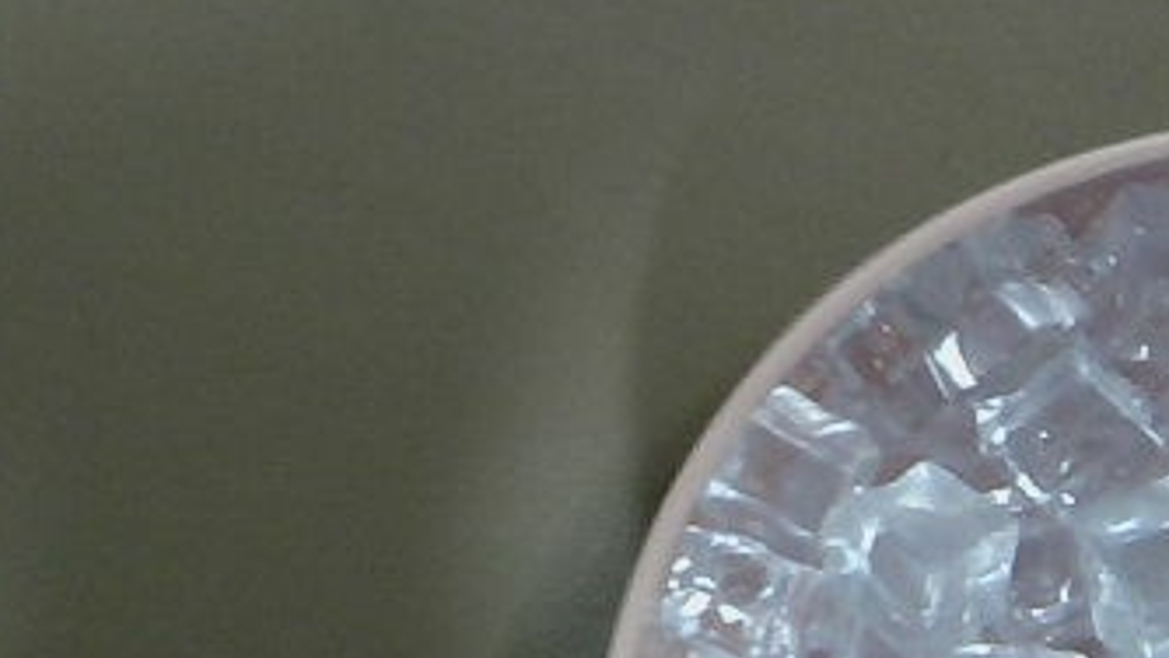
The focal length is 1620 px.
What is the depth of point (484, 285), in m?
0.326
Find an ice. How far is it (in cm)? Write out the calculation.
Location: (925, 537)
Opposite edges: (844, 498), (1003, 601)
Apparent size = √((1003 − 844)² + (601 − 498)²) = 189 px
Real size ≈ 3.2 cm
Depth = focal length × real size ÷ apparent size = 1620 × 3.2 ÷ 189 = 27.4 cm
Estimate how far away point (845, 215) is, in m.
0.324
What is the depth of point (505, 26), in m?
0.322
